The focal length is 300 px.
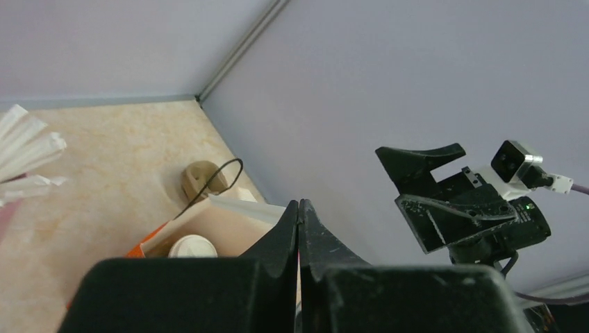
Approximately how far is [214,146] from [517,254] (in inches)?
31.70

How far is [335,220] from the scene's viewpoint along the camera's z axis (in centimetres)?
95.5

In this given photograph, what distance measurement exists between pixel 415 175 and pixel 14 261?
24.32 inches

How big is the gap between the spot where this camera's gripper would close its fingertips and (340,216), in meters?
0.817

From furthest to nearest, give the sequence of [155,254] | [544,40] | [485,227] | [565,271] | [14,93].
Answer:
[565,271]
[544,40]
[14,93]
[155,254]
[485,227]

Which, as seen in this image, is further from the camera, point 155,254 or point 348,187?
point 348,187

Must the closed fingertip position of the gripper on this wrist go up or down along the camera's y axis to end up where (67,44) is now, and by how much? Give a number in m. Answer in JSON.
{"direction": "up", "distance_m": 0.254}

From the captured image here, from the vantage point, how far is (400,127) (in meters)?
0.804

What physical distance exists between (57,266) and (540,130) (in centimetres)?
100.1

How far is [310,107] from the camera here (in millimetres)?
902

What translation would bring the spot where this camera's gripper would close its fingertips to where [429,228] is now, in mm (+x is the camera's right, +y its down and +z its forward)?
(143, 49, 178)

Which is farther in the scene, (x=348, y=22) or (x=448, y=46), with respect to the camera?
(x=348, y=22)

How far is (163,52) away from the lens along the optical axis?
761 mm

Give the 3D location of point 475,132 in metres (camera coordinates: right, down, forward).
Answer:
(0.431, -0.084, 0.730)

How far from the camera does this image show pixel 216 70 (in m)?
0.991

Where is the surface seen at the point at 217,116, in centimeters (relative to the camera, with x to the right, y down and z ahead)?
(-28.9, -17.4, 105.3)

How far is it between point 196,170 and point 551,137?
83.2cm

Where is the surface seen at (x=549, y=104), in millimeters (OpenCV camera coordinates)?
(553, -137, 655)

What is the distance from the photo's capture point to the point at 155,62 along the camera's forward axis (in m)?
0.778

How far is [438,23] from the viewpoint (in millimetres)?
710

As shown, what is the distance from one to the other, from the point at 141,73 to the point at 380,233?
80.2cm

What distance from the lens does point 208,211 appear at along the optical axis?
55.1 centimetres

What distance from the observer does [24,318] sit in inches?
17.25

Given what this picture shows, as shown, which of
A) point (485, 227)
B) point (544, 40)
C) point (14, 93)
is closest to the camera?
point (485, 227)

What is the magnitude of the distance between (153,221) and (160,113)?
0.345 meters

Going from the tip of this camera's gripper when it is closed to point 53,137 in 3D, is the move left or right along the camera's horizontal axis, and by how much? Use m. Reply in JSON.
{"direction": "left", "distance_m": 0.325}

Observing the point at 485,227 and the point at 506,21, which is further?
the point at 506,21
